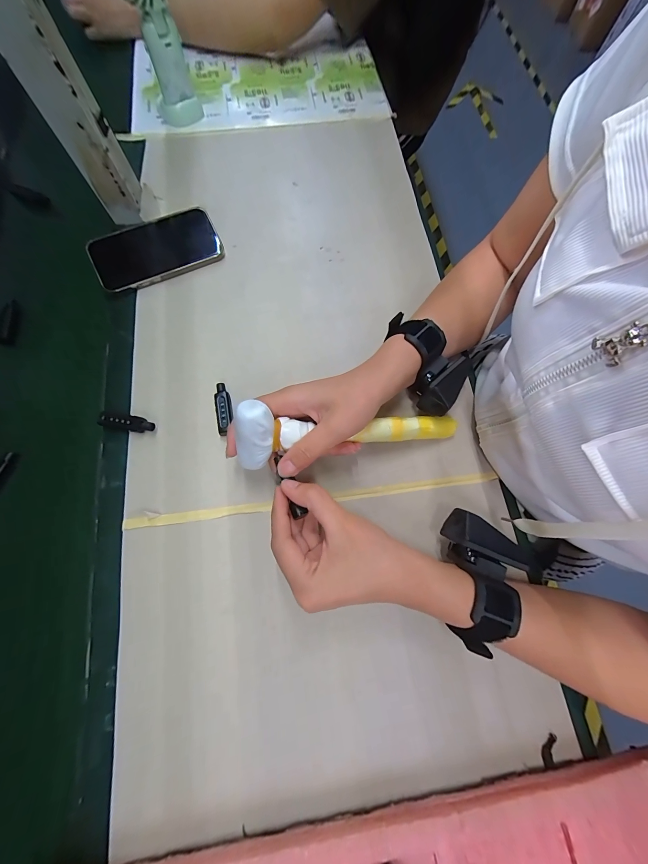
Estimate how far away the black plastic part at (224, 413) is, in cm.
32.5
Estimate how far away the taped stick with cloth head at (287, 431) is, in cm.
28.5
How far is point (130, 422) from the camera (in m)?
0.313
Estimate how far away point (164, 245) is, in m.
0.370
